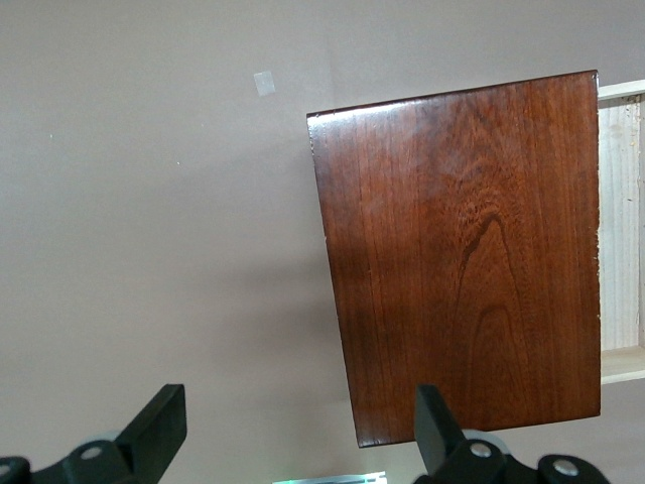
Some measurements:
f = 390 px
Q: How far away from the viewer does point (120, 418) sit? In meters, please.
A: 0.640 m
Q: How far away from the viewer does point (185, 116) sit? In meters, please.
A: 0.544 m
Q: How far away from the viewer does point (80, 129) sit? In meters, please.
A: 0.548 m
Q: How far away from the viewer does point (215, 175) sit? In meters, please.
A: 0.560 m
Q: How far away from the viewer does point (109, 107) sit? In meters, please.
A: 0.542 m
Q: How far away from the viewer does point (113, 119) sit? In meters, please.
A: 0.545 m
